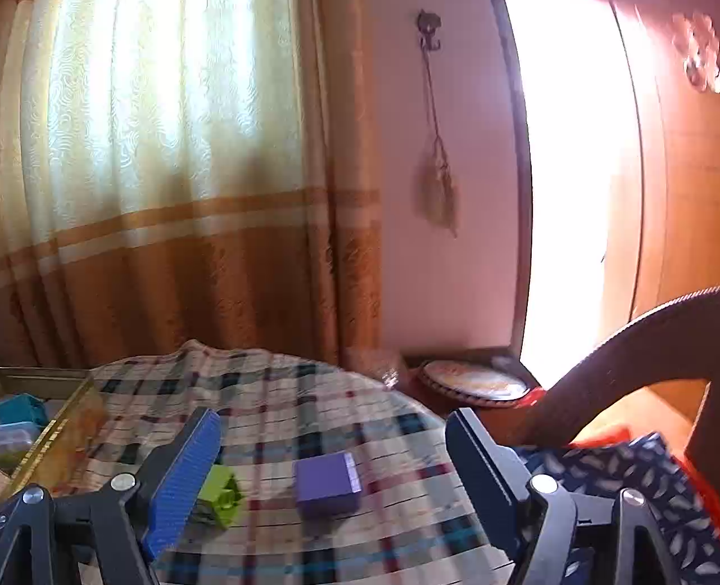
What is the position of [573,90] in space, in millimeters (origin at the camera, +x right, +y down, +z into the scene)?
(849, -805, 989)

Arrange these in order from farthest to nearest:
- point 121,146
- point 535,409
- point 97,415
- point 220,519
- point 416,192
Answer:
point 416,192, point 121,146, point 535,409, point 97,415, point 220,519

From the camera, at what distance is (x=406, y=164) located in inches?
30.26

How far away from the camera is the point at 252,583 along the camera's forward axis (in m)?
0.133

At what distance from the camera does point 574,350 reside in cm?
142.2

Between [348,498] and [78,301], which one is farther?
[78,301]

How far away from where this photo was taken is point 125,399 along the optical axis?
30.3cm

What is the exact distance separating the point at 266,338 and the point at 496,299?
2.121 feet

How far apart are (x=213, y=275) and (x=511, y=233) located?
0.772 metres

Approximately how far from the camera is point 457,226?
80.3cm

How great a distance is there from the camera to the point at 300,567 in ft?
0.480

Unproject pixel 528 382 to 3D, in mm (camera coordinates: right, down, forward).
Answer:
(396, 201, 719)

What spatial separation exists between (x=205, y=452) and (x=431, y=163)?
2.638 ft

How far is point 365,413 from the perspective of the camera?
0.904 feet

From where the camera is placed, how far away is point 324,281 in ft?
2.034

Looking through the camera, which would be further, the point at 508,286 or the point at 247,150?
the point at 508,286

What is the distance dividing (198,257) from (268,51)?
0.425 m

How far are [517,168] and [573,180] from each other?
458 millimetres

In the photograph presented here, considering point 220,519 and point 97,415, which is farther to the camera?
point 97,415

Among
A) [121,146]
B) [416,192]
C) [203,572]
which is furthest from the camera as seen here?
[416,192]

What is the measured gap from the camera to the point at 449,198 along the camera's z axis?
77.9 centimetres

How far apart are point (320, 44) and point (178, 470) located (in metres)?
0.672

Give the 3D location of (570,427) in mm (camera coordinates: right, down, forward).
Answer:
(253, 152, 331)
